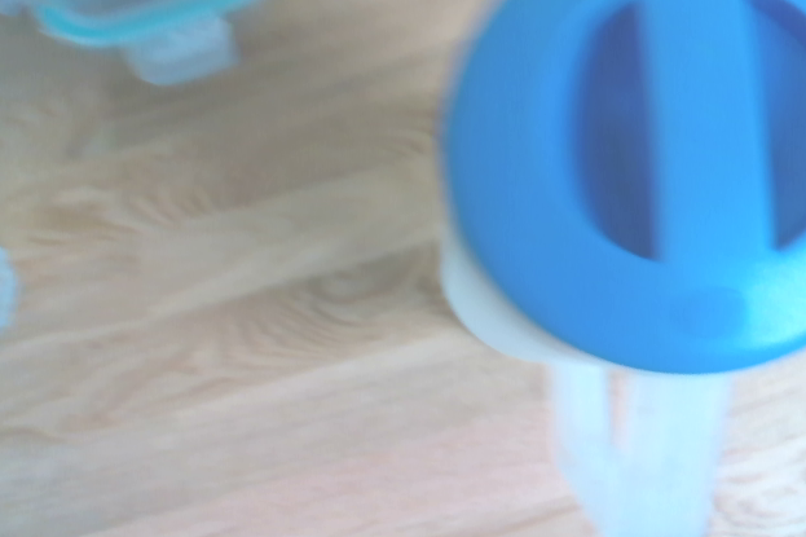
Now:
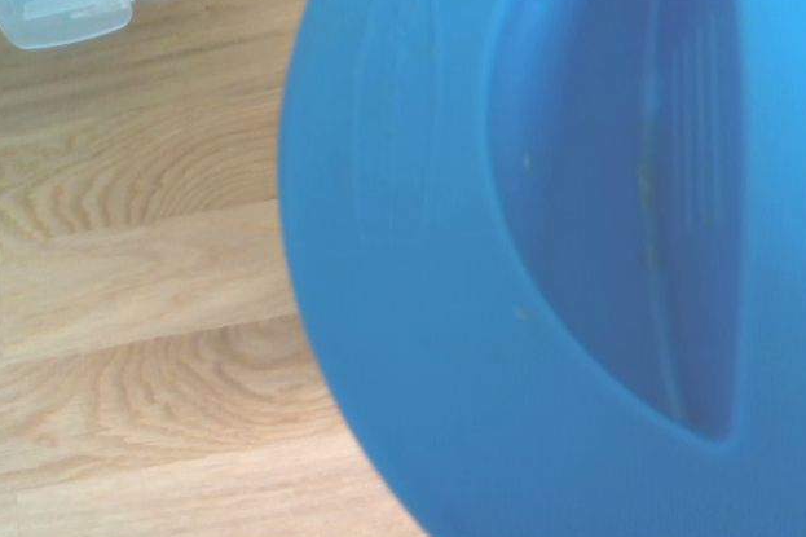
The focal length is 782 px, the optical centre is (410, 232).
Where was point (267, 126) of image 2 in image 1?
[327, 122]
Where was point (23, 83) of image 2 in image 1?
[138, 106]
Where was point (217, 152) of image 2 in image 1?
[292, 145]
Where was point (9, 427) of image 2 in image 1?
[163, 363]
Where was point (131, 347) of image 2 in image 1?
[246, 296]
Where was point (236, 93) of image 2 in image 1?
[301, 99]
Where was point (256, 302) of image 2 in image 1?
[335, 255]
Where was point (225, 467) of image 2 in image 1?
[327, 377]
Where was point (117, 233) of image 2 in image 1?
[224, 213]
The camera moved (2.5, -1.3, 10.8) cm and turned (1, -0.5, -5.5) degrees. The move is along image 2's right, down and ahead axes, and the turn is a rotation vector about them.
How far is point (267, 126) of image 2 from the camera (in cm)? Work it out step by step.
Same point in image 1: (327, 122)
Lens distortion: small
With the camera's turn undone = (327, 122) rotated by (-1, 0.5, 5.5) degrees = (344, 129)
Disparity in x = 344 - 267 = 77 px
Pixels from centre = 344 - 410 = -66 px
Depth = (focal length * move right - pixels from centre * move ahead) / disparity = (782 * 2.5 - (-66) * 10.8) / 77 = (1955 - (-712.8)) / 77 = 2667.8 / 77 = 34.6 cm
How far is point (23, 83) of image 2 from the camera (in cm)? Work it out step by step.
Same point in image 1: (138, 106)
Lens distortion: small
With the camera's turn undone = (138, 106) rotated by (-1, 0.5, 5.5) degrees = (159, 95)
Disparity in x = 159 - 23 = 136 px
Pixels from centre = 159 - 410 = -251 px
Depth = (focal length * move right - pixels from centre * move ahead) / disparity = (782 * 2.5 - (-251) * 10.8) / 136 = (1955 - (-2710.8)) / 136 = 4665.8 / 136 = 34.3 cm
